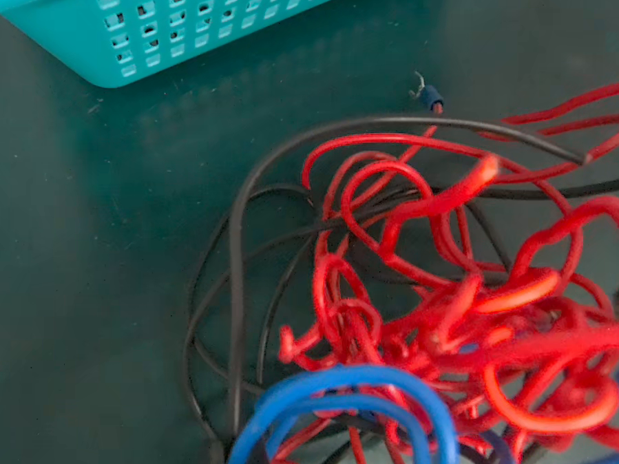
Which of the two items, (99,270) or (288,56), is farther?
(288,56)

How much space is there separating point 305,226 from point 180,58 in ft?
0.27

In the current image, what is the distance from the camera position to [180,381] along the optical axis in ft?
0.55

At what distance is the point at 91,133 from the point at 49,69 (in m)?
0.04

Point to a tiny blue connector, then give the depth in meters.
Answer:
(431,96), 0.209 meters

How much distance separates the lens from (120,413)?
0.530ft

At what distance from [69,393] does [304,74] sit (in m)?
0.15

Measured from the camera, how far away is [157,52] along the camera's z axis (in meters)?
0.17

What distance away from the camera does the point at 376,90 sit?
0.690 ft

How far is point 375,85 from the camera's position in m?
0.21

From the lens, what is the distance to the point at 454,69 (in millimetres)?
219

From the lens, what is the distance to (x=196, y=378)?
0.556ft

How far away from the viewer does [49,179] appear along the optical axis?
6.89 inches

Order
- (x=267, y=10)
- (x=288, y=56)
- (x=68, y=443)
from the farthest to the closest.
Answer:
1. (x=288, y=56)
2. (x=267, y=10)
3. (x=68, y=443)

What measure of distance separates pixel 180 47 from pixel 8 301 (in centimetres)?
11.5

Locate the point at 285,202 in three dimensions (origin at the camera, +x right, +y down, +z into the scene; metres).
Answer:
(-0.012, -0.012, 0.191)

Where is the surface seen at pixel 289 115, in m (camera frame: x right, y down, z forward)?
(-0.010, -0.048, 0.201)

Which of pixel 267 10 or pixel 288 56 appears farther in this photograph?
pixel 288 56
